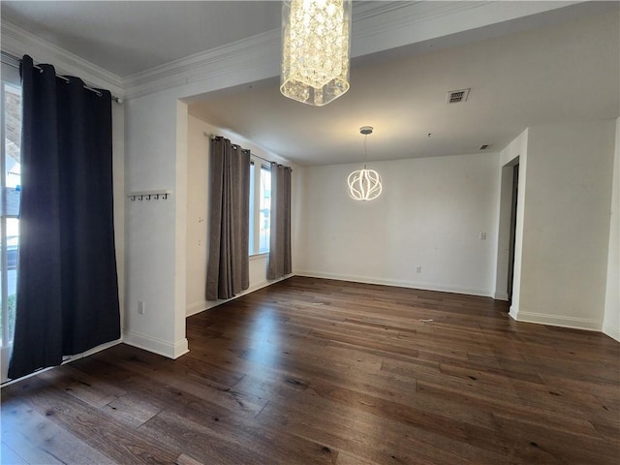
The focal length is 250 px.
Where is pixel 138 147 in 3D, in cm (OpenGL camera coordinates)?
(-164, 81, -236)

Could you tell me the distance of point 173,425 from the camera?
149cm

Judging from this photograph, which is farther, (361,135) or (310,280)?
(310,280)

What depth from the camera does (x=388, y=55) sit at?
5.04 ft

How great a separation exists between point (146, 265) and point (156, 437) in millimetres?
1426

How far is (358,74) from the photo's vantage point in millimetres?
2074

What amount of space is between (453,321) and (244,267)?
123 inches

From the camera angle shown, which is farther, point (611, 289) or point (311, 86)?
point (611, 289)

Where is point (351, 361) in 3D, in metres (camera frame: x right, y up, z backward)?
(0.38, -1.18, -2.24)

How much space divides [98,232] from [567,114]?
5.02m

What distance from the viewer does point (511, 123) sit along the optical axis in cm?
304

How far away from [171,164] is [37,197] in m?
0.92

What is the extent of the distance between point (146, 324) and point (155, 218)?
3.35ft

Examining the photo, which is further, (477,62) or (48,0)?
(477,62)

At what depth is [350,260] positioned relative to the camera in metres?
5.48

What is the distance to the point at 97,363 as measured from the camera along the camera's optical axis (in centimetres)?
211

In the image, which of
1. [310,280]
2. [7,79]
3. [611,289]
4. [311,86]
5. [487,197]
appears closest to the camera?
[311,86]

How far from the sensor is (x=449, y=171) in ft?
15.2

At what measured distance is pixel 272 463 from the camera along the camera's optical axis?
128 centimetres

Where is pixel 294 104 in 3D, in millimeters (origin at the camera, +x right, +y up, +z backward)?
(-168, 1349, -2588)

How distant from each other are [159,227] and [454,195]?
4.77 meters

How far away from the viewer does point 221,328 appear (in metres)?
2.87

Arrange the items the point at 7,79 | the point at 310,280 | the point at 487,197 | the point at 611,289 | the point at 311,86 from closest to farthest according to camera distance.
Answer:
1. the point at 311,86
2. the point at 7,79
3. the point at 611,289
4. the point at 487,197
5. the point at 310,280
